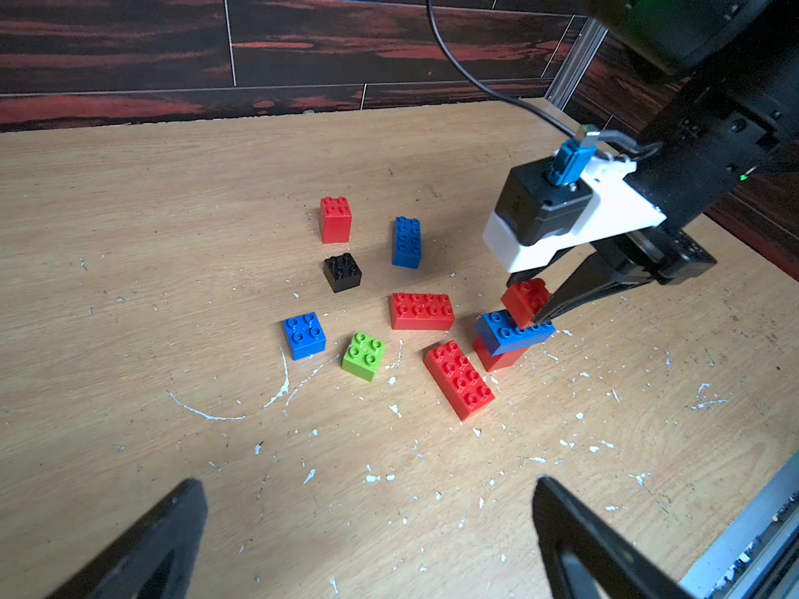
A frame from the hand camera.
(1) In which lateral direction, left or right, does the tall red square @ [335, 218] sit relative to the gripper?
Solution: left
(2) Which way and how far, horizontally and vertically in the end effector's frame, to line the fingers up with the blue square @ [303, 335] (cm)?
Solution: 5.1cm to the left, 7.7cm down
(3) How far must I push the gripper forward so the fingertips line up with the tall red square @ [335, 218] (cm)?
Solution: around 31.7cm
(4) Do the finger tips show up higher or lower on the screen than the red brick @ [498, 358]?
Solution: lower
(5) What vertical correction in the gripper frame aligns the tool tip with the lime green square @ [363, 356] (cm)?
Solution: 9.2cm down
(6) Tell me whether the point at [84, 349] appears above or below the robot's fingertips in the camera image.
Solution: above
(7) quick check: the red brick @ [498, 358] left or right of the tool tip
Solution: right
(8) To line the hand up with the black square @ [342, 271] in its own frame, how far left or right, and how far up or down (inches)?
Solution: 0.7in to the left, 1.8in down
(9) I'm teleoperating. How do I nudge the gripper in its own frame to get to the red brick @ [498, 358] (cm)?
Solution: 13.3cm to the right, 10.2cm down, 20.1cm forward
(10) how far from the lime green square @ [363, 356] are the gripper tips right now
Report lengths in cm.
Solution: around 21.2cm
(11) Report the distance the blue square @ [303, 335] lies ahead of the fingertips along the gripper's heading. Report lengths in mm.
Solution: around 200mm
